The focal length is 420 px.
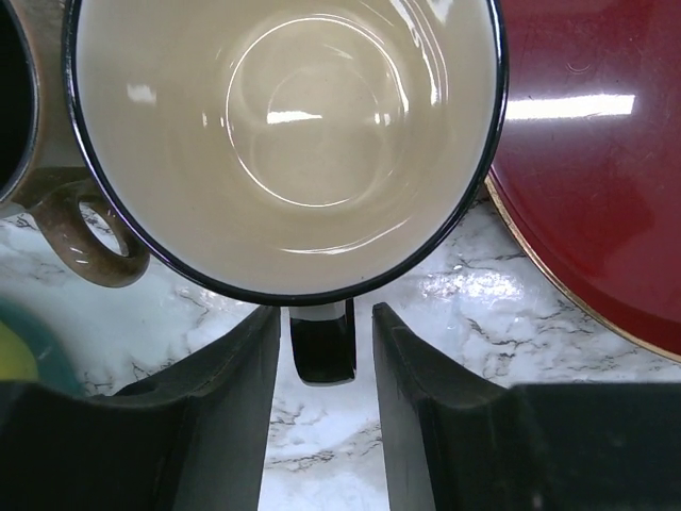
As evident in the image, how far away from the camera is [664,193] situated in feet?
0.543

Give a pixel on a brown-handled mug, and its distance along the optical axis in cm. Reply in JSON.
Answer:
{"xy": [90, 234], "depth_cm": 10.5}

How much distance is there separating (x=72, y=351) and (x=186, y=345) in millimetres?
55

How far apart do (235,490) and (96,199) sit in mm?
83

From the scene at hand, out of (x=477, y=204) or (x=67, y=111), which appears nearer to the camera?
(x=67, y=111)

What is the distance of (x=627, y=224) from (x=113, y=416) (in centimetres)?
19.1

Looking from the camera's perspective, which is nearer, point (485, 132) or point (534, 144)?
point (485, 132)

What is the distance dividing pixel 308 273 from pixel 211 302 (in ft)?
0.341

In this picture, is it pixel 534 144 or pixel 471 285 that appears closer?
pixel 534 144

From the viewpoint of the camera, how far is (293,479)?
0.212 metres

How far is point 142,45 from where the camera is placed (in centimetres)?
9.1

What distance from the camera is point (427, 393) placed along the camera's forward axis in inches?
2.80

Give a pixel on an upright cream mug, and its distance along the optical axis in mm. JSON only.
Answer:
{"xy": [286, 137], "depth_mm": 162}

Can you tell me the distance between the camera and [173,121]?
108mm

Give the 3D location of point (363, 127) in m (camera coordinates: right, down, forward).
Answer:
(0.008, -0.051, 0.160)

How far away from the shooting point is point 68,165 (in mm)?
97

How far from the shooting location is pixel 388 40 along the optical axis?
0.452ft

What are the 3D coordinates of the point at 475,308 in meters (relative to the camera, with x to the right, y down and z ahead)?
(0.059, 0.021, 0.185)

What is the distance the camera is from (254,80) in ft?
0.496
